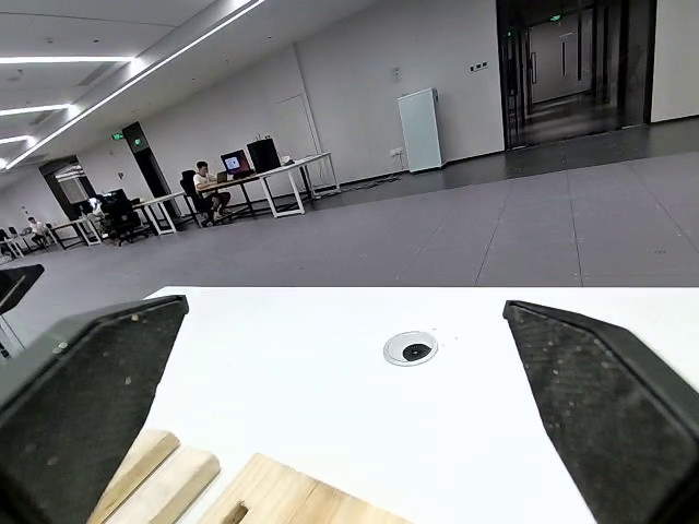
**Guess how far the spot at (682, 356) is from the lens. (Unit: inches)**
10.0 inches

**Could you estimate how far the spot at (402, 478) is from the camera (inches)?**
9.0 inches

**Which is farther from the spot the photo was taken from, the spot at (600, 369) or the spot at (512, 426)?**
The spot at (512, 426)

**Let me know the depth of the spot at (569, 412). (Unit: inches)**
2.8 inches

